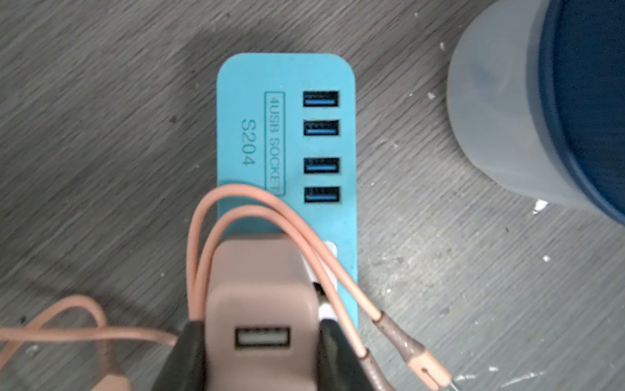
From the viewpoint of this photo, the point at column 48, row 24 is 12.3 cm away.
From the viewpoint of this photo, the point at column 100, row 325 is 14.2 cm away.
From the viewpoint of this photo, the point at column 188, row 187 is 14.5 cm away.
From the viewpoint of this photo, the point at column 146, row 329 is 14.7 cm away.
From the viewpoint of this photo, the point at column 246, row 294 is 8.3 cm away.
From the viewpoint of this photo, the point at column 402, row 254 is 17.2 cm away.
